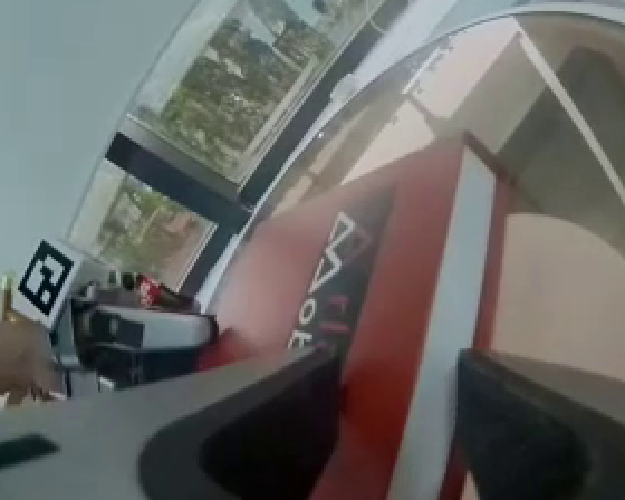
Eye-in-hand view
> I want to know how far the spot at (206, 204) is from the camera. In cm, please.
82.4 cm
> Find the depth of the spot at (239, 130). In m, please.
0.867 m
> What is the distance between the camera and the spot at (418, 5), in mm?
593 mm
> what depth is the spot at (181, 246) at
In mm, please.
969 mm
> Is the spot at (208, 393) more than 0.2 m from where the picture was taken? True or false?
false
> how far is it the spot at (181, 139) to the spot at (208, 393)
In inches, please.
35.3 in
